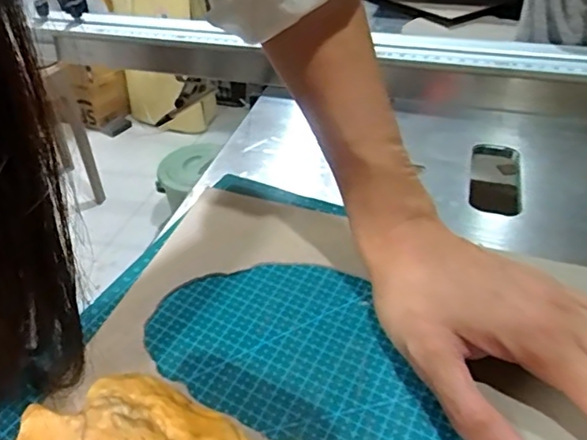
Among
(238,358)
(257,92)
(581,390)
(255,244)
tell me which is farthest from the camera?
(257,92)

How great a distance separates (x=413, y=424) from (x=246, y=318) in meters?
0.098

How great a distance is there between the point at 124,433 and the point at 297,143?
940 millimetres

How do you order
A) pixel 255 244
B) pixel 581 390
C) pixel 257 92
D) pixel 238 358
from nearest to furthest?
pixel 581 390, pixel 238 358, pixel 255 244, pixel 257 92

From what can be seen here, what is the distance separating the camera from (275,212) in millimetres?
389

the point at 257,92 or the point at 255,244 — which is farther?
the point at 257,92

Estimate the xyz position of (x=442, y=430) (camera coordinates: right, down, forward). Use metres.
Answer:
(0.064, 0.094, 0.272)

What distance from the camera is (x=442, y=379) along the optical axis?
268mm

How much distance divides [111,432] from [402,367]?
0.157m

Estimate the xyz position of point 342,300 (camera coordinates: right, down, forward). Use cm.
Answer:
(2.5, 4.5, 32.9)

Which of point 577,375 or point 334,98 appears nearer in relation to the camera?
point 577,375

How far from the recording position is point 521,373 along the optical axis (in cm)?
28.3

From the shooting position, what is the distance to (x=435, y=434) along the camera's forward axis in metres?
0.271

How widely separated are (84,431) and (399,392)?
156 millimetres

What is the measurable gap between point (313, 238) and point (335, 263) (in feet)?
0.089

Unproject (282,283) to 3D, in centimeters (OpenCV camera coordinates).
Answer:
(-0.9, 3.7, 33.6)

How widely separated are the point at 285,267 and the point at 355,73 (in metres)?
0.122

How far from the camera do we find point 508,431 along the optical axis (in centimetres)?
25.6

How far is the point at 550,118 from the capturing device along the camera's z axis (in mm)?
510

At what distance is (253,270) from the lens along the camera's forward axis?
342mm

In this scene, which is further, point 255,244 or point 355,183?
point 255,244

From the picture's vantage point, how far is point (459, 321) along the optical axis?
11.10 inches

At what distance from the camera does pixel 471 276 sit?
297 mm
